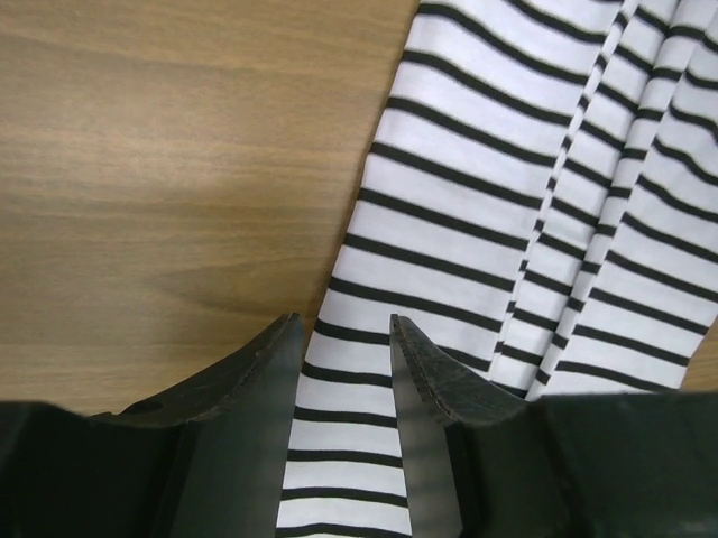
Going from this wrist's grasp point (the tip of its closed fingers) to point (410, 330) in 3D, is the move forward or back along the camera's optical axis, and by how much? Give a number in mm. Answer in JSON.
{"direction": "back", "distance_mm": 26}

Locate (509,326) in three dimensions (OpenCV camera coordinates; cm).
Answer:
(6.8, 2.4, 20.3)

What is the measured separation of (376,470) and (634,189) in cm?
17.6

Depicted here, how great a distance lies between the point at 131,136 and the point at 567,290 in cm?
19.6

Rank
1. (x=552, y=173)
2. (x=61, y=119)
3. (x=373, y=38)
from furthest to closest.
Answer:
1. (x=552, y=173)
2. (x=373, y=38)
3. (x=61, y=119)

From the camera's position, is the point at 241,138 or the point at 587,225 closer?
the point at 241,138

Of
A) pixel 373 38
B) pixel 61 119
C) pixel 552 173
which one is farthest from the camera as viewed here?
pixel 552 173

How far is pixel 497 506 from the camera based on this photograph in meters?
0.049

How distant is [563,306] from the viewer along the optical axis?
211 mm

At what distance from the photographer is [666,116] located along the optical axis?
0.658 ft

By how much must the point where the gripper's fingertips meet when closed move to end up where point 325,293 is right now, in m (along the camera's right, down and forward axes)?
(-0.009, -0.009, 0.032)

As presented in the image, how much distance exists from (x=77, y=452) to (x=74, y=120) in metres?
0.148

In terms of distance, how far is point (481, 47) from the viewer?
17.3 centimetres

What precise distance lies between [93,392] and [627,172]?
24.6 cm

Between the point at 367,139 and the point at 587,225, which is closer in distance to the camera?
the point at 367,139

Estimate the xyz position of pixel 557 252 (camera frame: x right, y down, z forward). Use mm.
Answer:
(90, -10, 202)

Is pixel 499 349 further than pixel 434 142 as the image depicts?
Yes

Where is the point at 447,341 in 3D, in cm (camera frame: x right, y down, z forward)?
(3.8, 3.0, 19.7)

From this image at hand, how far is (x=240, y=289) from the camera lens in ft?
0.571

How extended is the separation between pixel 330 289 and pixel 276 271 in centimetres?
2.3

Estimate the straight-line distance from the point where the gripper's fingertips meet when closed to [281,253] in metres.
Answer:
0.045

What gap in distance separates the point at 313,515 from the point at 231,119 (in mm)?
170

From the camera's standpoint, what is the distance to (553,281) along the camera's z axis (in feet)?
0.673

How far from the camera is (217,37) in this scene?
0.155 metres

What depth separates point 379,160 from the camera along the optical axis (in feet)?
0.564

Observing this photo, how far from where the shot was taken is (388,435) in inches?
7.72

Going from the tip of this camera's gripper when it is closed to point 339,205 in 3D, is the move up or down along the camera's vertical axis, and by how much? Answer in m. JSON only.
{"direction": "up", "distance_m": 0.044}
